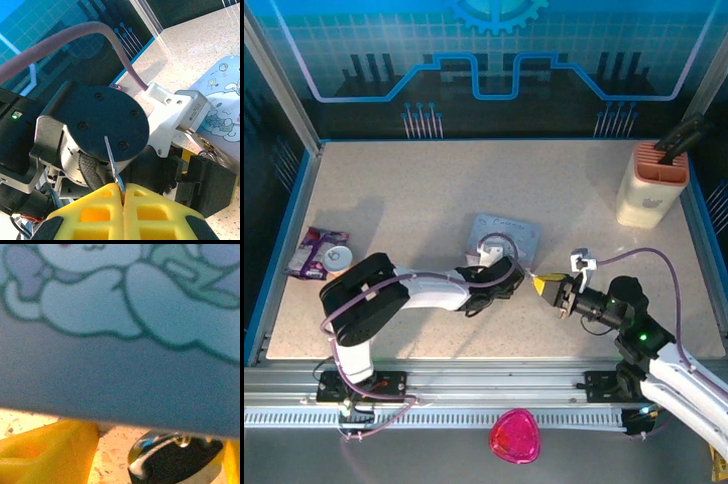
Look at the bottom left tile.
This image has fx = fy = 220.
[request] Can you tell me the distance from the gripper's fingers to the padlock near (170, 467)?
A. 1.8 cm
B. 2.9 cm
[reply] A.
